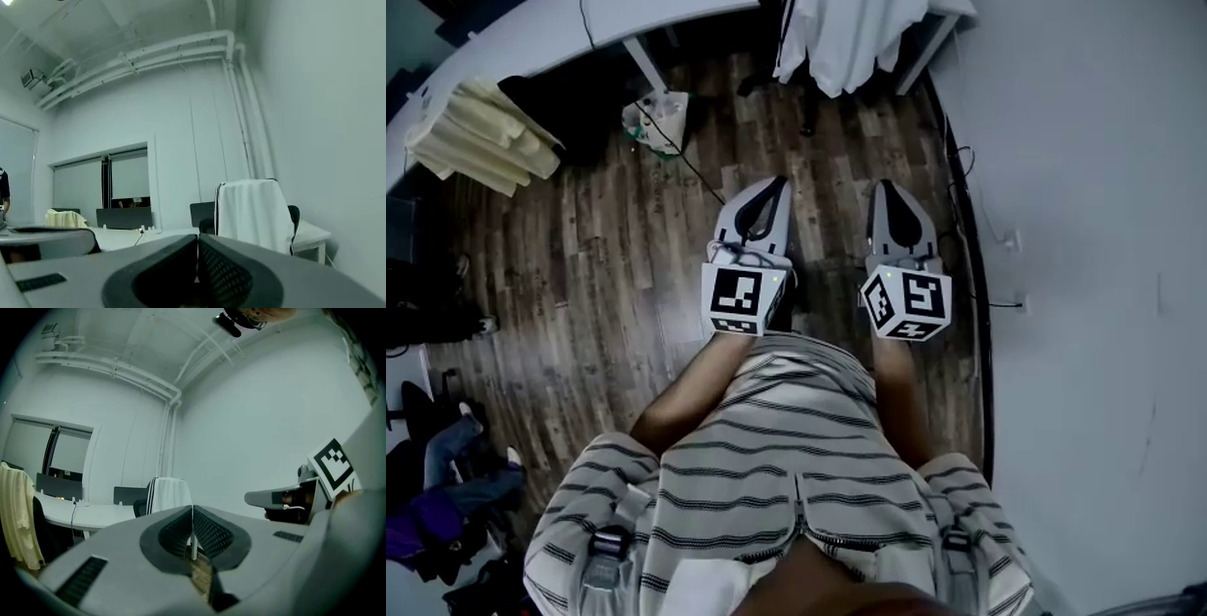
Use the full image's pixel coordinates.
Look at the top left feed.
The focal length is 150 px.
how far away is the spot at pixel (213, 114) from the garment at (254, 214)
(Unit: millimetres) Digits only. 1351
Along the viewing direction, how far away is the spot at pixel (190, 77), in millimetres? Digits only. 1898
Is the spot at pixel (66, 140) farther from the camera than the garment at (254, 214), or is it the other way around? spot at pixel (66, 140)
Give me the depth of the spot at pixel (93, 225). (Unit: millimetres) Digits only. 1793
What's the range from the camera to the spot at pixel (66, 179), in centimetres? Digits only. 206.0
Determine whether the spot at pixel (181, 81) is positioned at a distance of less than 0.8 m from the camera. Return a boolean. False
